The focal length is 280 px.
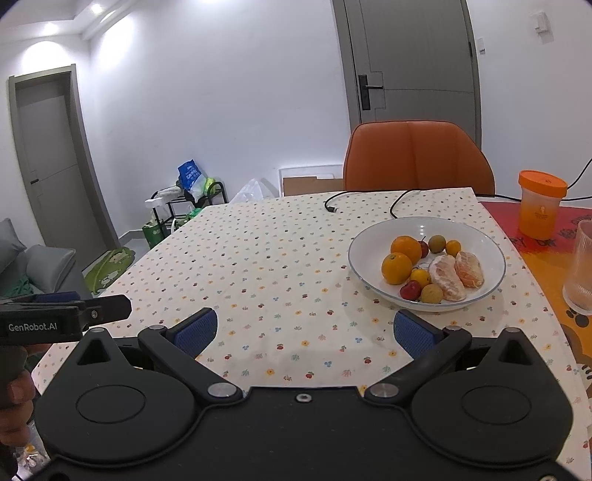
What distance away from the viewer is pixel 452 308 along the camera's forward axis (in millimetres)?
255

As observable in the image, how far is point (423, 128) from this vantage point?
747mm

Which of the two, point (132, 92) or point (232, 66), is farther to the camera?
point (132, 92)

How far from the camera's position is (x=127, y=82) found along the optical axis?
1792 mm

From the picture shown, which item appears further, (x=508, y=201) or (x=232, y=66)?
(x=232, y=66)

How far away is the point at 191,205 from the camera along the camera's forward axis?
2040 mm

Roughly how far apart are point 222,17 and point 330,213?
190.5 centimetres

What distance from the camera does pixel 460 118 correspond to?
145.6cm

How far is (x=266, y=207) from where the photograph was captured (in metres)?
0.654

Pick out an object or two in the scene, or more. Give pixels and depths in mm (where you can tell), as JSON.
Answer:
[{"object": "black cable", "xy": [333, 208]}, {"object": "orange lidded cup", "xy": [538, 207], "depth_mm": 345}, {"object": "orange chair", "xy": [418, 159], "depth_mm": 763}, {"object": "white bowl", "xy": [374, 233], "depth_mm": 398}, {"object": "clear ribbed glass", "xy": [583, 270]}]

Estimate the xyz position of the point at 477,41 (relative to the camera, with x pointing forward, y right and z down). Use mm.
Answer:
(1108, 1081, -1264)

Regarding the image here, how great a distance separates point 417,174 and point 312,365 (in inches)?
27.75

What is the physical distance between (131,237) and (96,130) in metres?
1.254

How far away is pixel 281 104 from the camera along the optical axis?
170.1cm

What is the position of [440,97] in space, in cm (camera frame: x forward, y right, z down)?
(142.8, 87.3, -94.0)

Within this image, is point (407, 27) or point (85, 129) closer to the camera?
point (407, 27)

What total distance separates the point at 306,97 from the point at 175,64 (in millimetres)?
1120

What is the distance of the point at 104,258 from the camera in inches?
90.73
